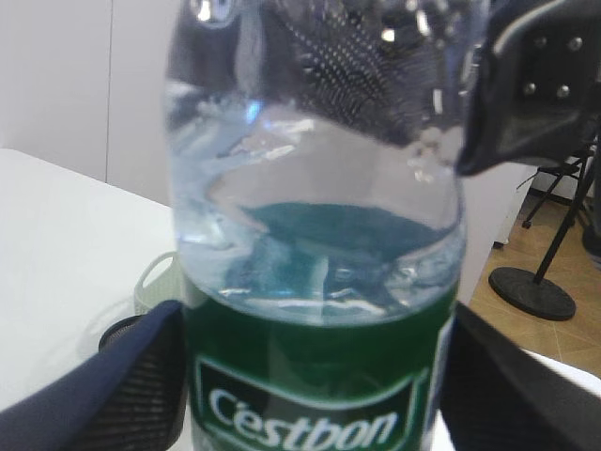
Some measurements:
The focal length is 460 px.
Prompt: Is the spot at column 535, row 206 farther from the camera than the spot at column 4, row 52, or is it the other way around? Tell me briefly.
Response: That's the spot at column 535, row 206.

Prompt: Range to the spot at column 59, row 70? Tell me briefly.
Response: I'd estimate 106.0 centimetres.

Prompt: Give me the depth of the spot at column 66, row 153. Tell me briefly.
Response: Roughly 115.9 centimetres.

Prompt: How far back from the lens is the spot at column 576, row 324? Tell me briefly.
Response: Around 223.9 centimetres.

Prompt: Which would the camera see as farther away: the spot at column 539, row 215 or the spot at column 120, row 359? Tell me briefly.
Response: The spot at column 539, row 215 sits farther back.

